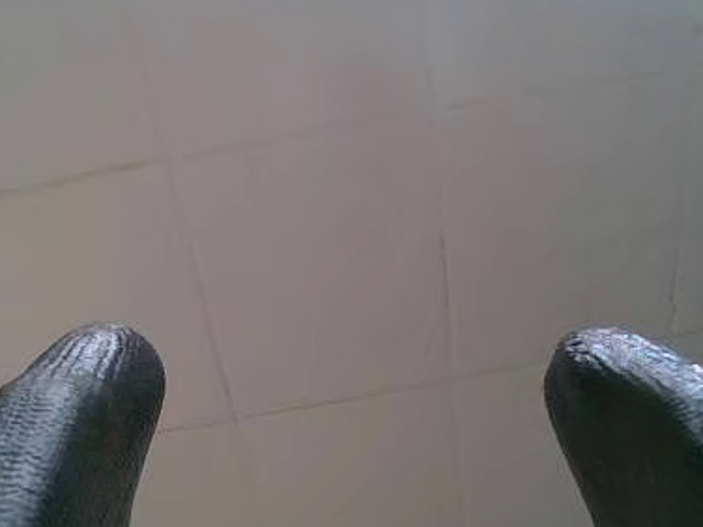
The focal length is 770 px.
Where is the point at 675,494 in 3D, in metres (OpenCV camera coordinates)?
(0.031, 0.022, 0.075)

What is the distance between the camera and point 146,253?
562 millimetres

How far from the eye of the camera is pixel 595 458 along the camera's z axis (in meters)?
0.093

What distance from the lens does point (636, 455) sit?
8.3cm

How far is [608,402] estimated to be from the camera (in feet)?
0.296

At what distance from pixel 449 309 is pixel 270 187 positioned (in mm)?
184

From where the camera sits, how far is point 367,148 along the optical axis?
54.2 centimetres

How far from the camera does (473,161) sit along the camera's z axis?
0.559m

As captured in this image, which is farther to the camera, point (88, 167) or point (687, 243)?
point (687, 243)

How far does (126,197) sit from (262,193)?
9.8 centimetres

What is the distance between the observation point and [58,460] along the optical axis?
67 mm

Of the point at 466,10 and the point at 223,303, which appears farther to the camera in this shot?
the point at 223,303

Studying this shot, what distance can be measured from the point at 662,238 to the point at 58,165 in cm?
46.3

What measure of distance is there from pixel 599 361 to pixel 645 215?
548 millimetres

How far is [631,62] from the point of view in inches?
21.10

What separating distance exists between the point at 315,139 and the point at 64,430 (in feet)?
1.551

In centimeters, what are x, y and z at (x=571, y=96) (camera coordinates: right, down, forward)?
(15.3, -11.7, 54.3)

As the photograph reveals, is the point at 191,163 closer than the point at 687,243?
Yes

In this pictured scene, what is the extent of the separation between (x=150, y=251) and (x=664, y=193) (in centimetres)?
39.4

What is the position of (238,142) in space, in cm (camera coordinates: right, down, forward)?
(-8.0, -8.4, 52.6)

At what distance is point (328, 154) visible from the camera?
0.540 metres
